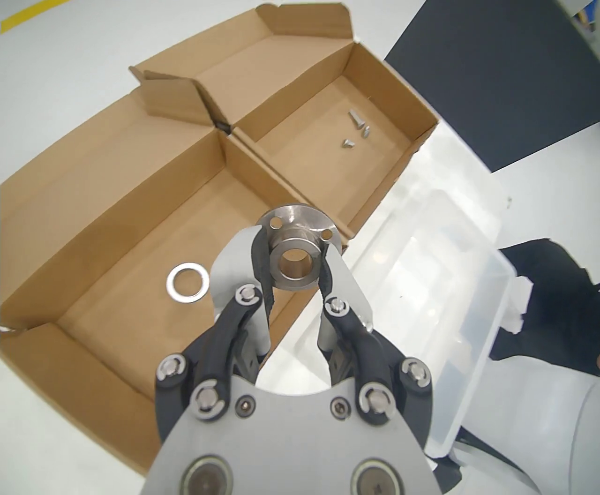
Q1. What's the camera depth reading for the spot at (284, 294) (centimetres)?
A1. 32.1 cm

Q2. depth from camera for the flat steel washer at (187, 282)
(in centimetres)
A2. 29.0 cm

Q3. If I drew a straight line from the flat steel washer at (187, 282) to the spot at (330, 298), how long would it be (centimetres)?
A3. 25.1 cm

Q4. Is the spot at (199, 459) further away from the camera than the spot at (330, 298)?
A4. no

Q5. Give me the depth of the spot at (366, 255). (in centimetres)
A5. 37.4 cm

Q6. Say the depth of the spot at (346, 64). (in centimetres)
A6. 42.5 cm

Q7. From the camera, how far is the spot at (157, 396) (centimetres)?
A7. 6.3 cm

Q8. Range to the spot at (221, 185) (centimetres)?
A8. 32.9 cm

